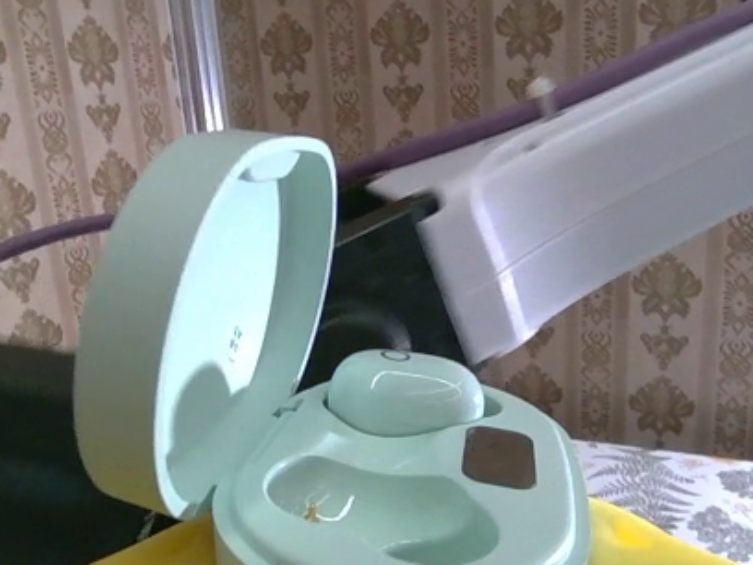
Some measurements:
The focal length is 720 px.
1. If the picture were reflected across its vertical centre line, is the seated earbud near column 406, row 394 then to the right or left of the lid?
Left
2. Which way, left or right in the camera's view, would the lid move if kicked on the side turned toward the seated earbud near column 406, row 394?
Left
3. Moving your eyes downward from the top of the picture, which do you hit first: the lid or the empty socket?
The lid
